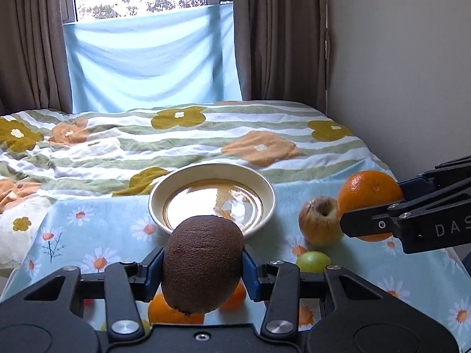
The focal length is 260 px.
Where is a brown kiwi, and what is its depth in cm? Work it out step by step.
Location: (205, 246)
Endpoints: (198, 313), (206, 215)
Size in pixels = √((206 − 198)² + (313 − 215)²) = 98 px
True size ≈ 5.3 cm
Depth = focal length × true size ÷ size in pixels = 260 × 5.3 ÷ 98 = 14.1 cm
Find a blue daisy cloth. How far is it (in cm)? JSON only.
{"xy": [92, 233], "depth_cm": 39.5}
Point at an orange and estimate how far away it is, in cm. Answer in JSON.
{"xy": [371, 187], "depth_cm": 16.2}
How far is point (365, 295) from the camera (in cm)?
7.7
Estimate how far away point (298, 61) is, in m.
1.342
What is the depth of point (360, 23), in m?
0.876
